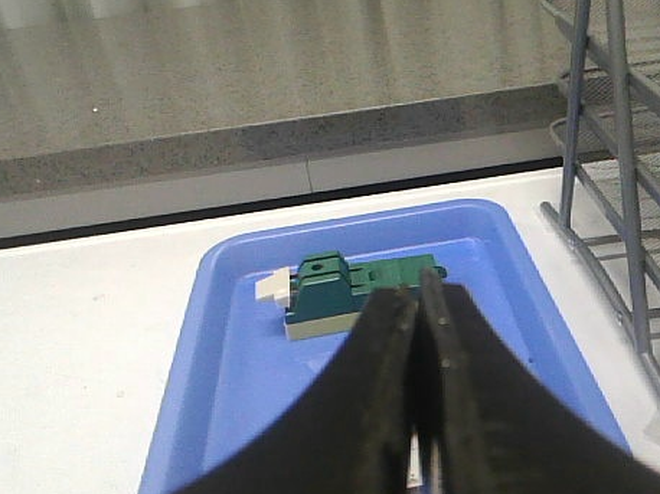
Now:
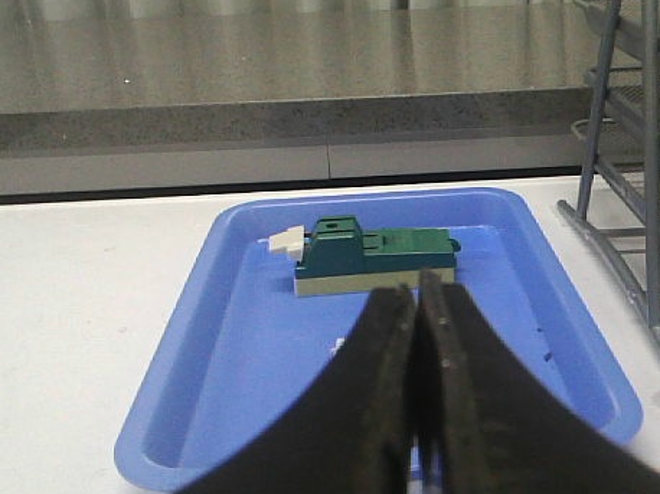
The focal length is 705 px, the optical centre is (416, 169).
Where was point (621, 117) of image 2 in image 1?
[596, 133]
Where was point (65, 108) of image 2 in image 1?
[35, 152]
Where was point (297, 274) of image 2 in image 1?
[287, 320]
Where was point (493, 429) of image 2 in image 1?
on the gripper
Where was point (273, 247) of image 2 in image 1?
[260, 294]
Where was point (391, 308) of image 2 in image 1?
on the gripper
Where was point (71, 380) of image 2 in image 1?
[74, 458]
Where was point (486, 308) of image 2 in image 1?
hidden
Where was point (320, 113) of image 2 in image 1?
[295, 132]
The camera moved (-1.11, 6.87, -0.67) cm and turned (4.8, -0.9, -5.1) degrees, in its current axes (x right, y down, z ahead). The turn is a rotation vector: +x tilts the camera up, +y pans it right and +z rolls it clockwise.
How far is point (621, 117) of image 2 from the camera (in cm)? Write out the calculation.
Match in image 1: (596, 133)
Lens distortion: small
With the camera's turn undone = (596, 133) rotated by (-4.8, 0.9, 5.1) degrees = (608, 209)
Disparity in y = 209 - 117 = 92 px
Pixels from centre = 209 - 169 = 40 px
Depth = (focal length * move down - pixels from centre * move ahead) / disparity = (705 * 6.87 - 40 * (-0.67)) / 92 = (4843.35 - (-26.8)) / 92 = 4870.15 / 92 = 52.9 cm
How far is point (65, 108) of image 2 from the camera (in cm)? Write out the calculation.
Match in image 1: (35, 152)
Lens distortion: small
With the camera's turn undone = (35, 152) rotated by (-4.8, 0.9, 5.1) degrees = (50, 178)
Disparity in y = 178 - 108 = 70 px
Pixels from centre = 178 - 169 = 9 px
Depth = (focal length * move down - pixels from centre * move ahead) / disparity = (705 * 6.87 - 9 * (-0.67)) / 70 = (4843.35 - (-6.03)) / 70 = 4849.38 / 70 = 69.3 cm
